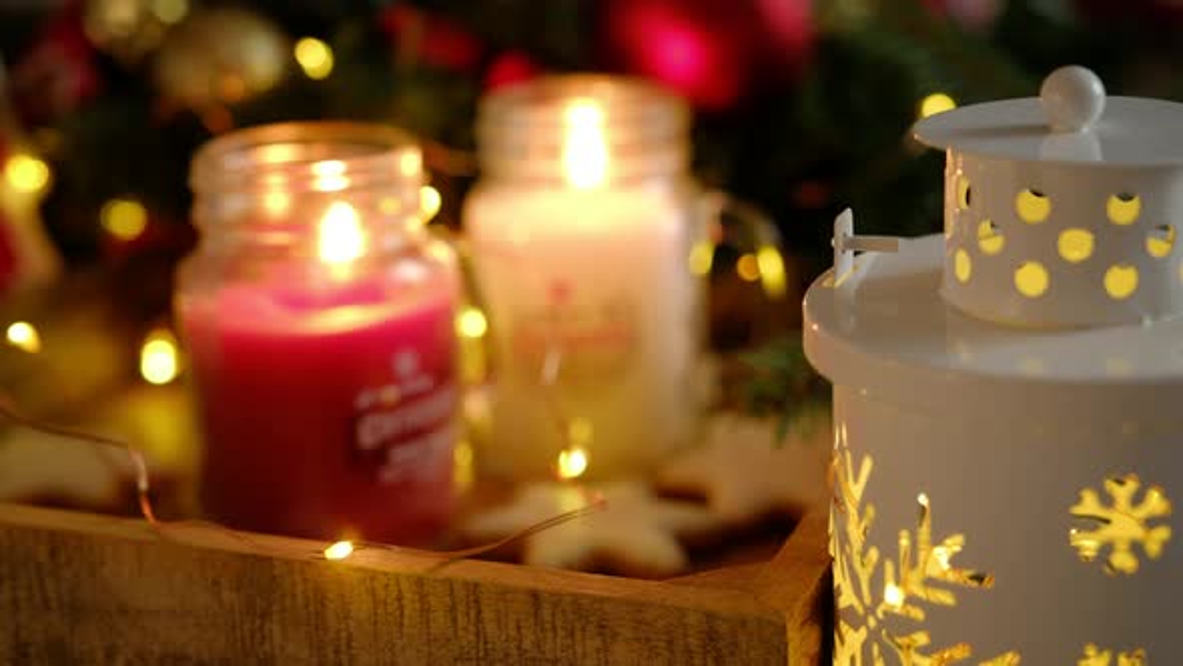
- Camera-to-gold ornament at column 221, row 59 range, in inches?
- 32.8 in
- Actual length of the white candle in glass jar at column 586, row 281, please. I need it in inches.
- 5.2 in
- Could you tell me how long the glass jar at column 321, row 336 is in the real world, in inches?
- 5.0 in
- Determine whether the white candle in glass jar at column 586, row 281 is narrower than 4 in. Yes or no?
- Yes
